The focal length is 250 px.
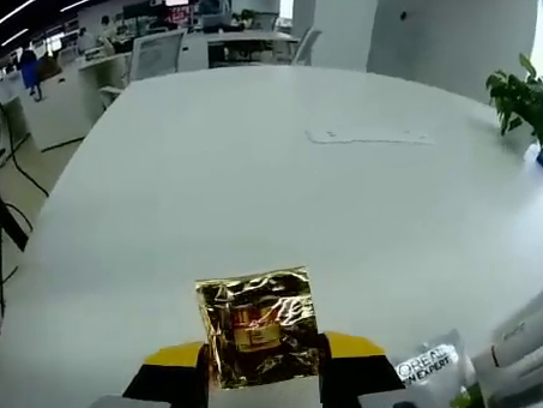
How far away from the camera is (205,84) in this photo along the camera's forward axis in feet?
2.13

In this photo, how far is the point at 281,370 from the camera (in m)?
0.10

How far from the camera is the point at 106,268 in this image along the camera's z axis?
8.41 inches

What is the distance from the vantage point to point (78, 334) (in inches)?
6.21

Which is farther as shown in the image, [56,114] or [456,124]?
[56,114]

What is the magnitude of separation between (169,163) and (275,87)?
0.42m

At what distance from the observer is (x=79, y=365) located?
136 mm

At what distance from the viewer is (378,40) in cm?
278.3

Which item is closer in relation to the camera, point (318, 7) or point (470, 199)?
point (470, 199)

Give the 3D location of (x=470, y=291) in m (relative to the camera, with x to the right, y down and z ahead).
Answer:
(0.225, 0.092, 0.206)

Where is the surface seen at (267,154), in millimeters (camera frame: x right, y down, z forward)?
(-5, -73, 370)

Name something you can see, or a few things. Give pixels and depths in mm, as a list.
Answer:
- gold foil sachet (257, 327): 117 mm
- white table (231, 173): 333 mm

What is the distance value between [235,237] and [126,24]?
488.7cm

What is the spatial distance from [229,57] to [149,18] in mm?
1982

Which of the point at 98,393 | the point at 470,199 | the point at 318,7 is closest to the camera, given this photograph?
the point at 98,393

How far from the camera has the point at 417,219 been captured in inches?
11.23

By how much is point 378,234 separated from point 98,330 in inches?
11.80

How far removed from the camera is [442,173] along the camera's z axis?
0.37 metres
